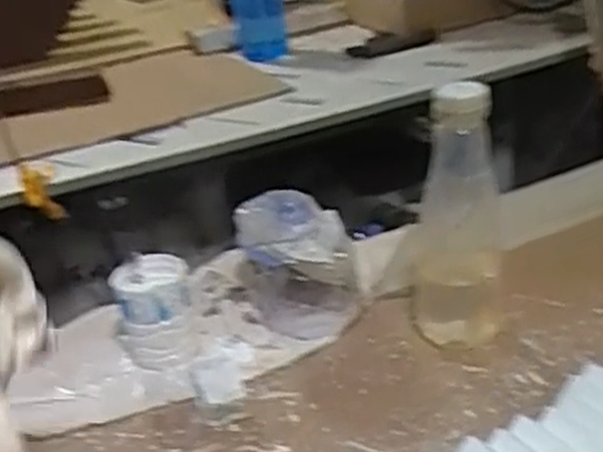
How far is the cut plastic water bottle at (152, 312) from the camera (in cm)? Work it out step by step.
Endpoints: (154, 253), (154, 371)
True size ≈ 10.8 cm
Size in pixels = 371 − 253 = 118 px
Focal length ≈ 800 px
Distance from the camera = focal length × true size / size in pixels = 800 × 10.8 / 118 = 73.2 cm
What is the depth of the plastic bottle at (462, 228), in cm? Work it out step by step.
Endpoints: (457, 82), (455, 345)
True size ≈ 22.4 cm
Size in pixels = √((457 − 455)² + (345 − 82)²) = 263 px
Distance from the camera = focal length × true size / size in pixels = 800 × 22.4 / 263 = 68.1 cm
